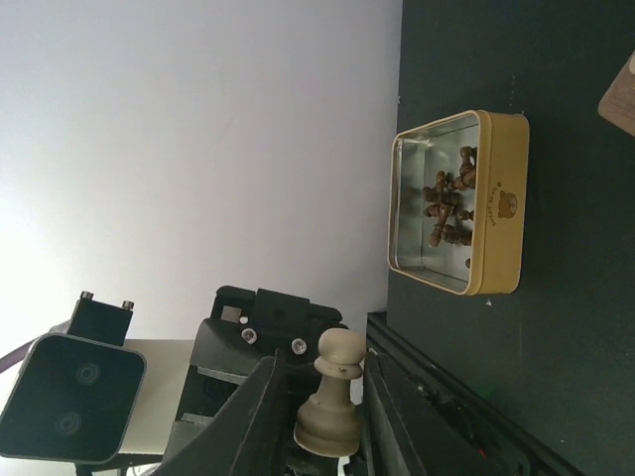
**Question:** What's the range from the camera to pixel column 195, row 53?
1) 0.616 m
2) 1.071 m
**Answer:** 1) 0.616 m

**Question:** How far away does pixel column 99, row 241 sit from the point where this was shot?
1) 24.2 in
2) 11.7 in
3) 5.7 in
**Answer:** 1) 24.2 in

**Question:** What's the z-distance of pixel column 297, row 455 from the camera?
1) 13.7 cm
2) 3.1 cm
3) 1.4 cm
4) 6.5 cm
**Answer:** 1) 13.7 cm

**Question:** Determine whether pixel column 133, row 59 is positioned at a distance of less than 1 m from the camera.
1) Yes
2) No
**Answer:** 1) Yes

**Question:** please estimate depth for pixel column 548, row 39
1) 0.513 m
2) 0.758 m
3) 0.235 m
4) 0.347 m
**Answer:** 4) 0.347 m

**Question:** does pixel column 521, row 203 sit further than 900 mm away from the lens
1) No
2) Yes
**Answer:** 1) No

